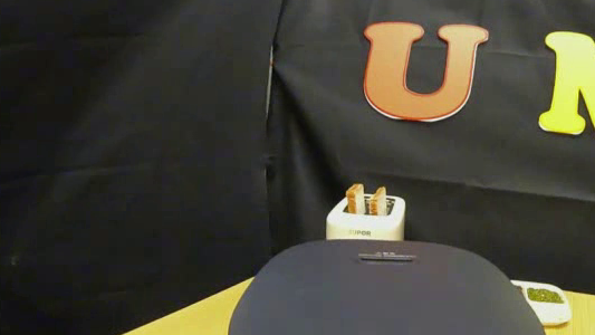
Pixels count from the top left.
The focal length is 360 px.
If I'm looking through this camera, how far away is pixel (449, 278)?
A: 9.9 in B: 17.4 in
A: 9.9 in
Where along the depth axis is pixel (380, 60), counting from the camera?
A: 73.1 in B: 50.3 in C: 34.6 in D: 23.8 in
C: 34.6 in
So how far away from us is pixel (594, 305) in this picture?
A: 12.3 in B: 25.5 in C: 17.7 in D: 36.6 in
C: 17.7 in
I want to know how far pixel (380, 60) is from pixel (396, 237).
A: 71.2 in B: 21.7 in C: 39.3 in D: 11.9 in
B: 21.7 in
How far from the camera would you say pixel (399, 217) is?
A: 23.6 in B: 14.9 in C: 9.4 in
A: 23.6 in
How much distance separates the camera from pixel (507, 169)?
A: 19.7 in B: 41.1 in C: 13.6 in D: 28.4 in
D: 28.4 in
